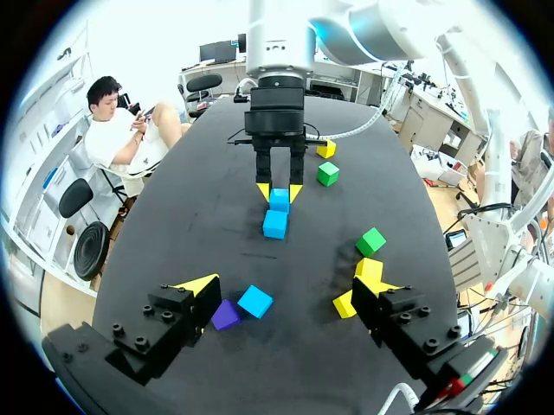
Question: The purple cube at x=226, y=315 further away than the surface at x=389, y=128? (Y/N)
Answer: N

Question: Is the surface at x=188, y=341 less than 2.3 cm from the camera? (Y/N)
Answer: N

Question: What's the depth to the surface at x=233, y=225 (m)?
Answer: approx. 0.288 m

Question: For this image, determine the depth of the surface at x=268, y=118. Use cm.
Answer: approx. 17.1 cm

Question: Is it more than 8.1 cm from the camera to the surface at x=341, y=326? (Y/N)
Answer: Y

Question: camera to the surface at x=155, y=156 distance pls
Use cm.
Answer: approx. 86.9 cm

